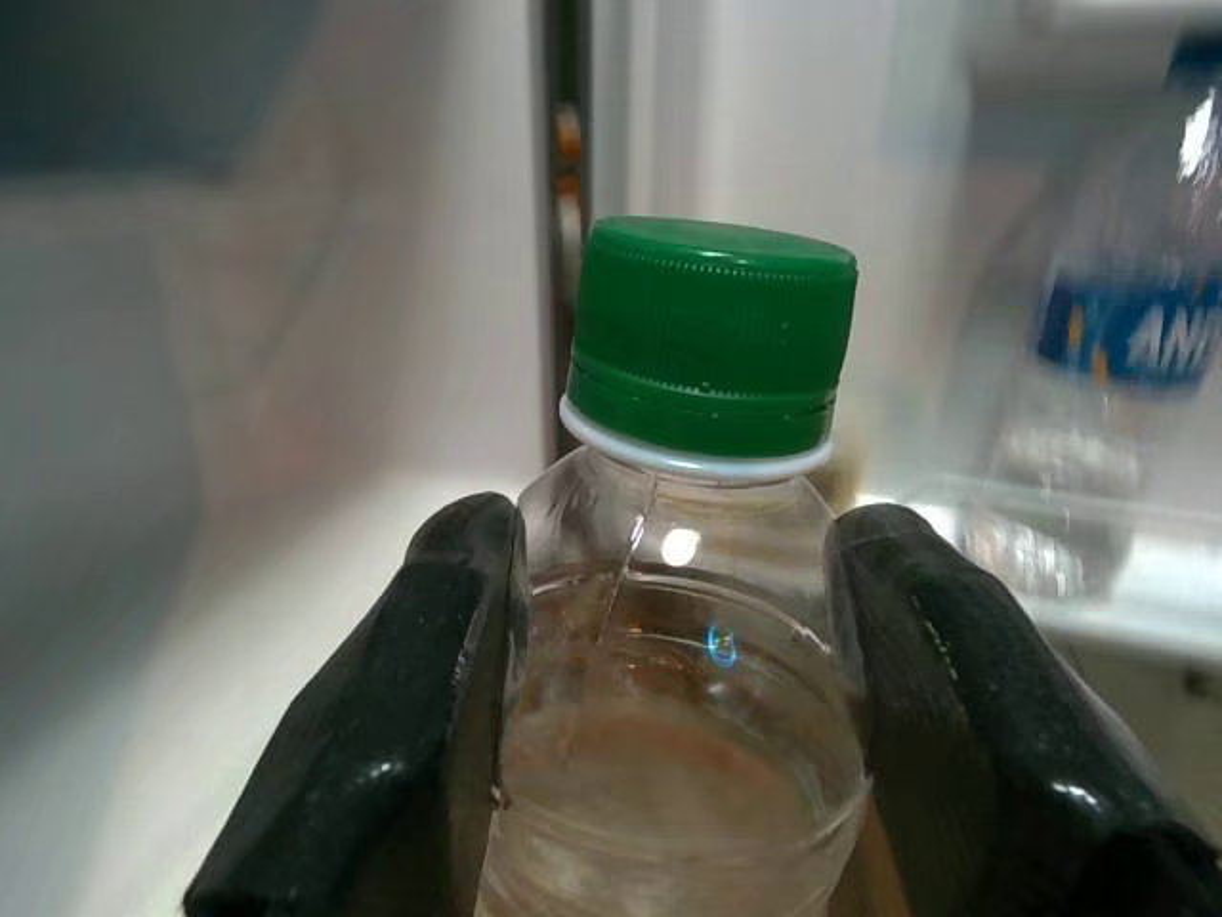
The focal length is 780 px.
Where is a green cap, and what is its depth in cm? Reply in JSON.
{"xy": [711, 339], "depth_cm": 7.3}
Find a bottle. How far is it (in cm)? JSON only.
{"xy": [659, 820], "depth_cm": 10.1}
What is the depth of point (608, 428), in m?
0.086
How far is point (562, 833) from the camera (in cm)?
10.1
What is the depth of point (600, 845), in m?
0.101
